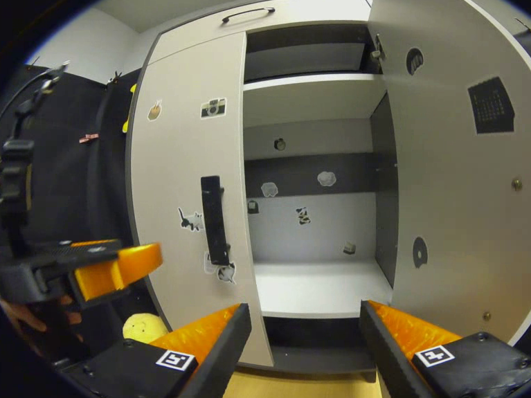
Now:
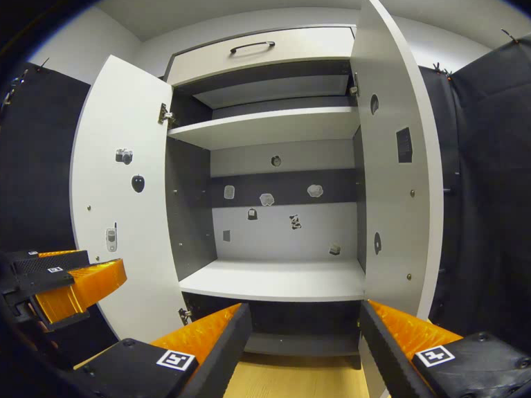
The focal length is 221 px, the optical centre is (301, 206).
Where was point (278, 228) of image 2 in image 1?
[283, 223]
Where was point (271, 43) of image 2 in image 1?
[270, 9]
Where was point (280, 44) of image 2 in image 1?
[281, 10]
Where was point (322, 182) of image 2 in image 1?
[335, 168]
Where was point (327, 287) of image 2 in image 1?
[339, 294]
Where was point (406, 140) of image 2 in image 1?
[494, 96]
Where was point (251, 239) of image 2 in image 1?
[252, 236]
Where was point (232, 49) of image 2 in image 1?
[225, 18]
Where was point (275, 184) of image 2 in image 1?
[279, 171]
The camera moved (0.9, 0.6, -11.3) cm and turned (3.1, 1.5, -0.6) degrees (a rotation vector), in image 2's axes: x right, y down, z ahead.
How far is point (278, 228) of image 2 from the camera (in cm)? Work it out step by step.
In image 1: (283, 223)
Lens distortion: small
With the camera's turn undone = (283, 223) rotated by (-3.1, -1.5, 0.6) degrees = (277, 235)
Disparity in y = 235 - 228 = 7 px, too small to triangulate
Depth by eye: about 73.6 cm
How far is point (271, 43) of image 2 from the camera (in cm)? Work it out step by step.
In image 1: (270, 9)
Lens distortion: too large to triangulate
Depth by eye: about 41.2 cm
